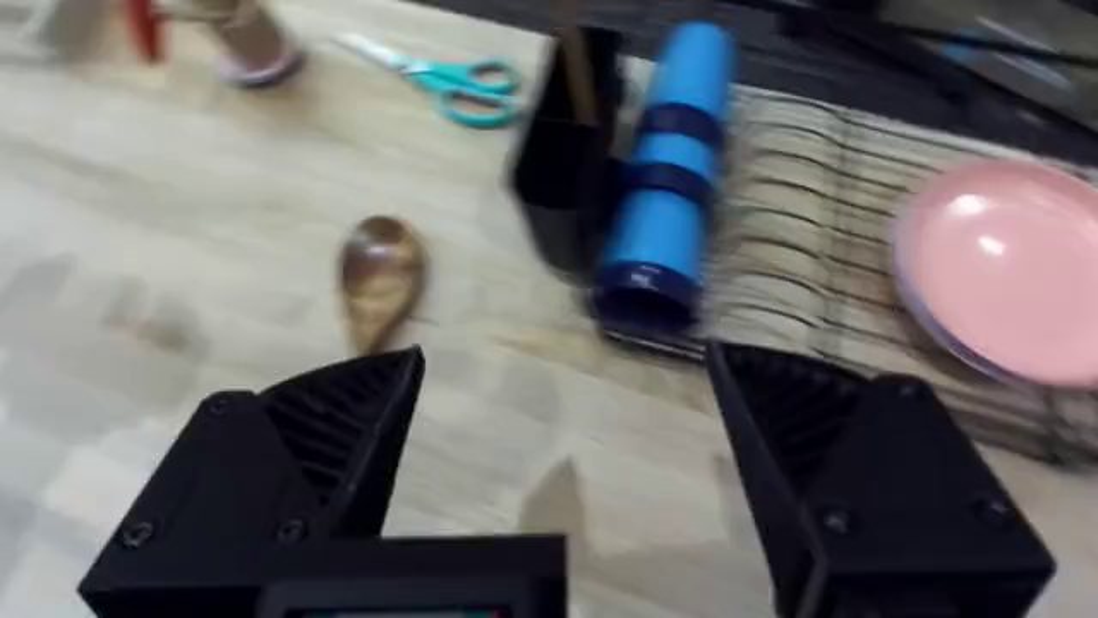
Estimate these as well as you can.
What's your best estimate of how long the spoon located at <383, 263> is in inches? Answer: Roughly 4.1 inches
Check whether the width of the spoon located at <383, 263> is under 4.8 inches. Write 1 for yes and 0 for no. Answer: 1
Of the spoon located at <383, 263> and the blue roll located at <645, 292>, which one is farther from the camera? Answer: The spoon
